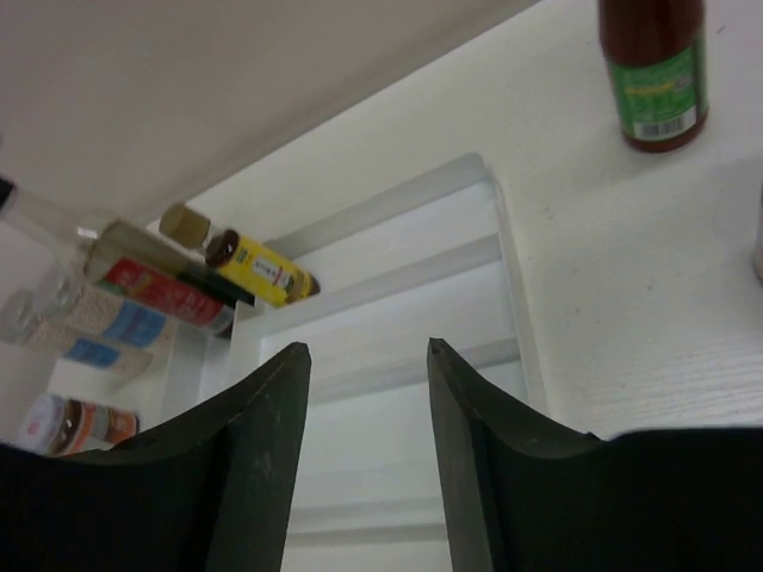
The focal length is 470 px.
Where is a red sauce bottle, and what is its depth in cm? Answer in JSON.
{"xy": [652, 38], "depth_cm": 25.1}
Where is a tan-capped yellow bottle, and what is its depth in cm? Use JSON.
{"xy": [247, 262], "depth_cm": 38.0}
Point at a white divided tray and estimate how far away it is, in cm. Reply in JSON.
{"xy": [411, 265], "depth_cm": 37.0}
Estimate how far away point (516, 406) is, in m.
0.09
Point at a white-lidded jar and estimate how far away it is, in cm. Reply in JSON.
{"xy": [22, 328], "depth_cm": 47.0}
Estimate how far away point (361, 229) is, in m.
0.45
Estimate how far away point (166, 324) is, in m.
0.52
